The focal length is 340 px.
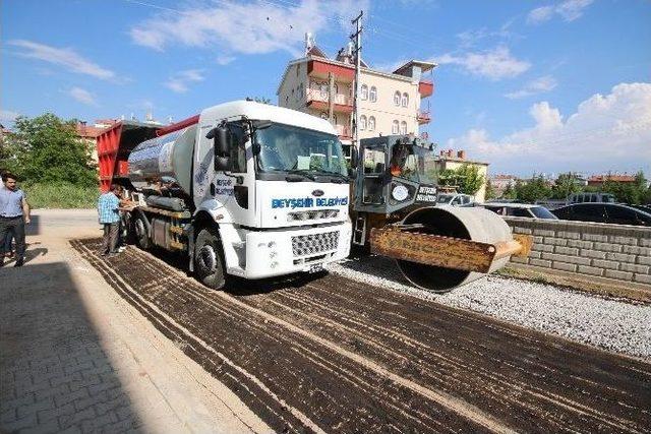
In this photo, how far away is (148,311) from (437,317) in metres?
4.31

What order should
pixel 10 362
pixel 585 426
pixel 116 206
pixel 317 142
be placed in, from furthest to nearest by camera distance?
pixel 116 206 → pixel 317 142 → pixel 10 362 → pixel 585 426

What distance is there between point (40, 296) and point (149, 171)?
12.4ft

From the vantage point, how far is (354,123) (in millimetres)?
17516

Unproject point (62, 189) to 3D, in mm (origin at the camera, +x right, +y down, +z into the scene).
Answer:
(-20323, -2123, 26547)

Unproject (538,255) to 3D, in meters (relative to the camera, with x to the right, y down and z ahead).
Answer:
(4.66, 0.85, 7.52)

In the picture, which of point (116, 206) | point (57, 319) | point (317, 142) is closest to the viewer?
point (57, 319)

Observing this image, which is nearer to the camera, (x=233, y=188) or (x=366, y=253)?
(x=233, y=188)

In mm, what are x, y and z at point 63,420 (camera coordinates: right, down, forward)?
(-2084, 1618, 2732)

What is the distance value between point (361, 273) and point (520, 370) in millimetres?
3907

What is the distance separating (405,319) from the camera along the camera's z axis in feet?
16.3

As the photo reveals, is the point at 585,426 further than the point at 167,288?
No

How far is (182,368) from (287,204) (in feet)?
8.76

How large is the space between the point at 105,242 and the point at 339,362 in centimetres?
763

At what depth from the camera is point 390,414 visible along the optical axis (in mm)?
2951

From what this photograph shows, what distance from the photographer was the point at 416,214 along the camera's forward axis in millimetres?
6988

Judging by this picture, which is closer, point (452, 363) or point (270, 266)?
point (452, 363)

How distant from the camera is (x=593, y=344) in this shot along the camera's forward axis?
4.38m

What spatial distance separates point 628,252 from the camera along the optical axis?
6.55 metres

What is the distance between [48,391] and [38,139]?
43.7 m

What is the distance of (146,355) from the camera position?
3799mm

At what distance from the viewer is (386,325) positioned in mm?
4727

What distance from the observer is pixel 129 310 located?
5.12 metres
